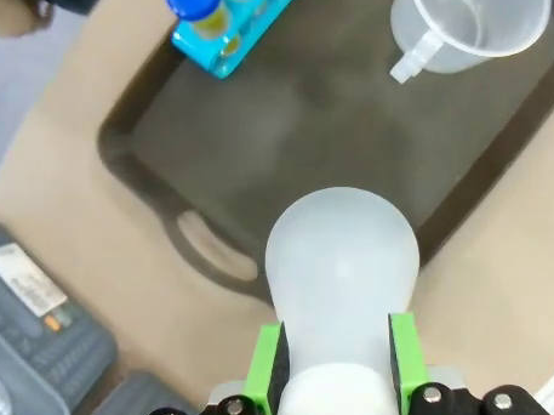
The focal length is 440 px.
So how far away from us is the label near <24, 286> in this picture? Around 0.371 metres.
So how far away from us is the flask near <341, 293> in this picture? Around 0.159 metres.
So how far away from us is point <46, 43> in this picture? Around 1.307 metres.
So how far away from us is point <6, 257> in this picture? Around 0.381 metres.
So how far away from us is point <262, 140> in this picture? Around 0.372 metres.
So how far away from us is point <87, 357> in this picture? Around 0.367 metres.
